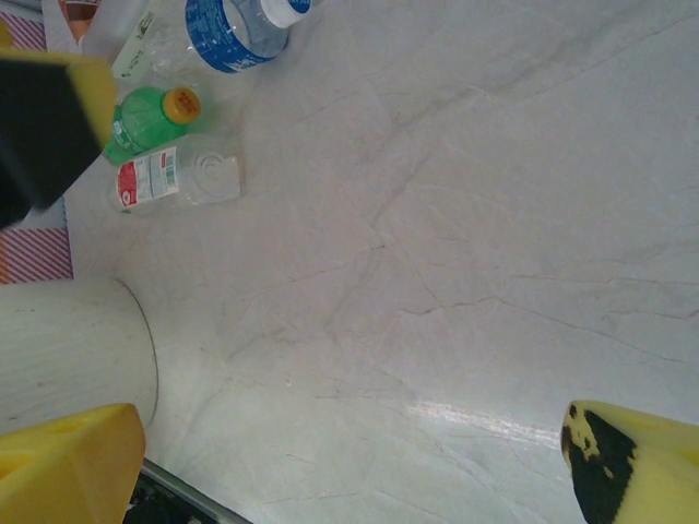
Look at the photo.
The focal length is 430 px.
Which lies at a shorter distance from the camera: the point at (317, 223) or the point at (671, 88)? The point at (671, 88)
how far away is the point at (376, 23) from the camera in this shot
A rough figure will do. 28 centimetres
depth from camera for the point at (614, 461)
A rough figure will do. 8 centimetres
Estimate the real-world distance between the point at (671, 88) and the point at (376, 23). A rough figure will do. 18 centimetres
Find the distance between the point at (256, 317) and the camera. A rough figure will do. 40 centimetres
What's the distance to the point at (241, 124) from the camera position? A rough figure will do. 38 centimetres
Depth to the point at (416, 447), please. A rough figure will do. 30 centimetres
